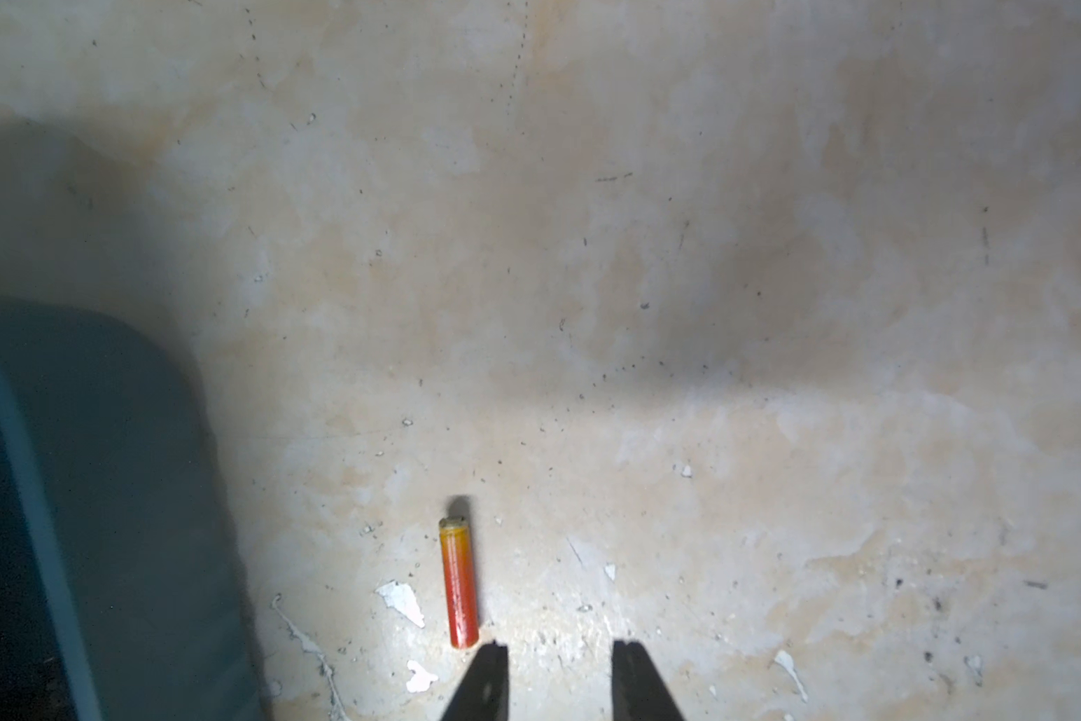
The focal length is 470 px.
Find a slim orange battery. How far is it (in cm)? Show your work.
Position in the image: (457, 555)
Opposite edges: (453, 516), (466, 647)
Apparent size = √((466 − 453)² + (647 − 516)²) = 132 px
Actual size ≈ 4.4 cm
Depth = focal length × actual size ÷ apparent size = 470 × 4.4 ÷ 132 = 15.7 cm
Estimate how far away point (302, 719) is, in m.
0.181
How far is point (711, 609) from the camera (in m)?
0.170
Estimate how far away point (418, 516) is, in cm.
17.1
